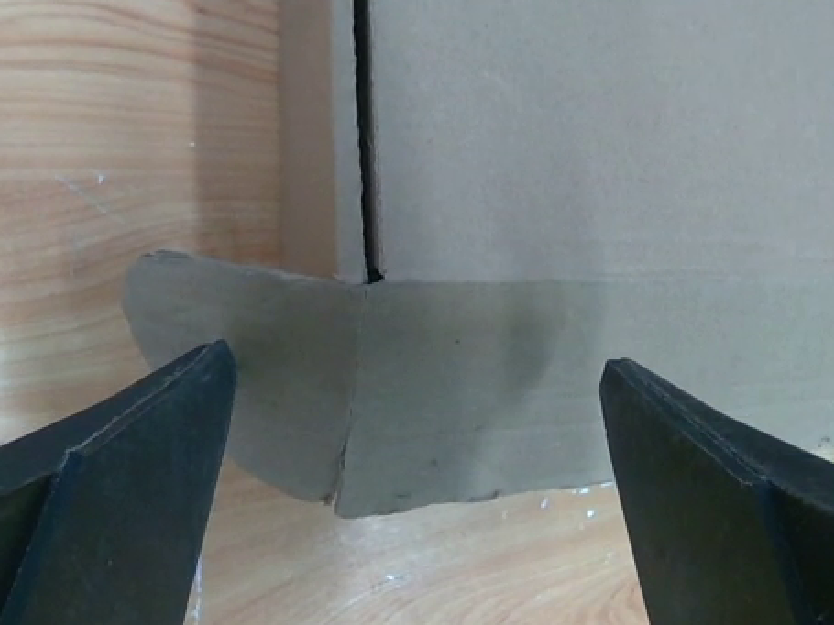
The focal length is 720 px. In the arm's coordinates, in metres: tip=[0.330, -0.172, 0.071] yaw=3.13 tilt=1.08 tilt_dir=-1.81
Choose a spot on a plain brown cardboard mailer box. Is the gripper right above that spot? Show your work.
Plain brown cardboard mailer box: pixel (640, 96)
Going straight down, the gripper lands at: (414, 365)
Offset right in the image ≈ 0.053 m
Offset up in the image ≈ 0.066 m
Image right, in the arm's axes = (cos(yaw), sin(yaw)) = (cos(3.13), sin(3.13)) = (-1.000, 0.012)
Image up, in the arm's axes = (-sin(yaw), cos(yaw)) = (-0.012, -1.000)
Move = offset right × image right + offset up × image up = 0.053 × (-1.000, 0.012) + 0.066 × (-0.012, -1.000) = (-0.054, -0.065) m
Goal = tip + move = (0.330, -0.172) + (-0.054, -0.065) = (0.276, -0.237) m
Distance to move = √((-0.054)² + (-0.065)²) = 0.085 m
Lined up (within 0.02 m)? 0.085 ≥ 0.02, so no
